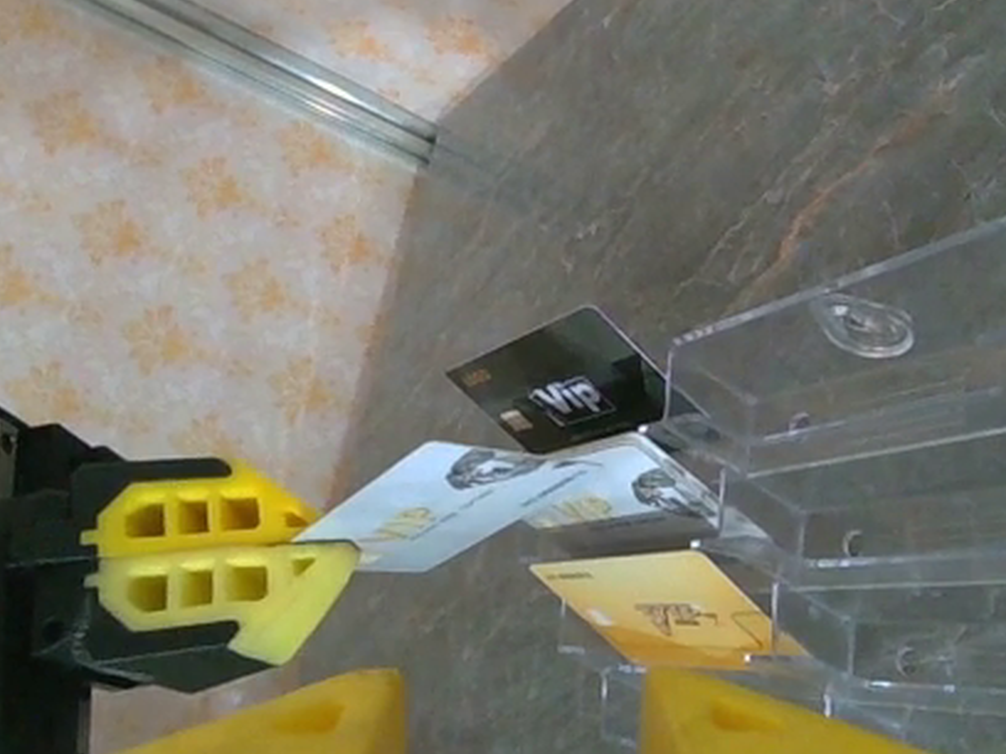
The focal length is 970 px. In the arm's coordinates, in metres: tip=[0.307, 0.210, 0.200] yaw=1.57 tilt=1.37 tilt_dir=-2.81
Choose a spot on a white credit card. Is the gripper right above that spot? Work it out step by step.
White credit card: at (445, 496)
Spot straight below the gripper: right of the picture
Offset right in the picture: about -0.103 m
Offset up in the picture: about 0.097 m
Picture right, in the arm's axes = (cos(yaw), sin(yaw)) = (cos(1.57), sin(1.57)) = (0.001, 1.000)
Picture up, in the arm's axes = (-sin(yaw), cos(yaw)) = (-1.000, 0.001)
Move = offset right * picture right + offset up * picture up = -0.103 * (0.001, 1.000) + 0.097 * (-1.000, 0.001) = (-0.097, -0.103) m
New position = tip + move = (0.307, 0.210) + (-0.097, -0.103) = (0.210, 0.107) m
Length of the move = sqrt((-0.097)^2 + (-0.103)^2) = 0.141 m
Lined up (within 0.02 m)? 0.141 >= 0.02, so no
